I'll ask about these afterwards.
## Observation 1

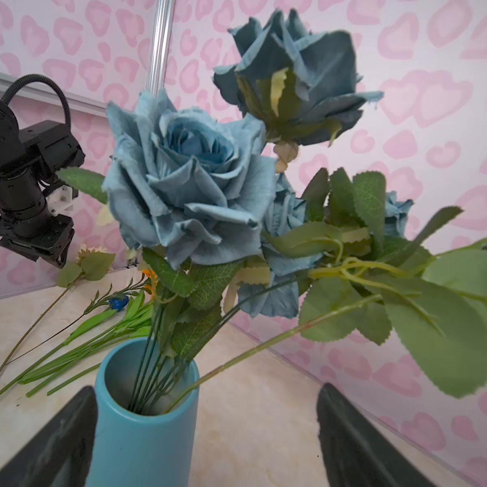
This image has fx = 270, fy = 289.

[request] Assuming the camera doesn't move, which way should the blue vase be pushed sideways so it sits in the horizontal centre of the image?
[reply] right
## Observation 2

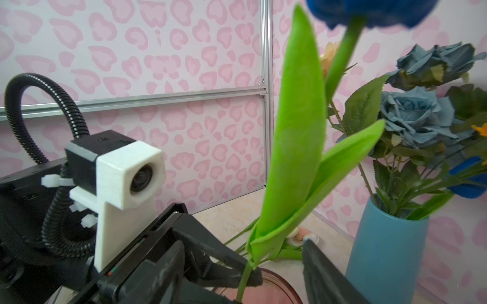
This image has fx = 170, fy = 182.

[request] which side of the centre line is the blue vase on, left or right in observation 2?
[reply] right
